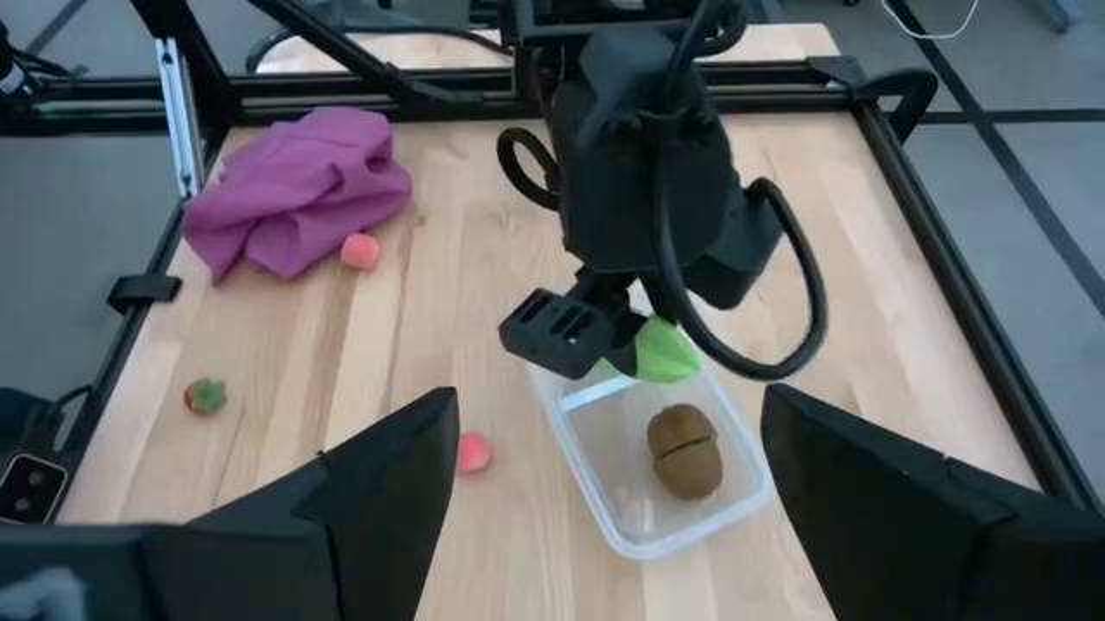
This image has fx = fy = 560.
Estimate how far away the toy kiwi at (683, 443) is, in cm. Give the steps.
Physical span ≈ 6.5 cm
Opposite edges: (675, 405), (695, 499)
Span in the image = √((695 − 675)² + (499 − 405)²) = 96 px
Distance = focal length × physical span / span in the image = 560 × 6.5 / 96 = 37.9 cm
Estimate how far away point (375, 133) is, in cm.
53.8
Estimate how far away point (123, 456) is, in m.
0.42
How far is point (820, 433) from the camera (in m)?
0.09
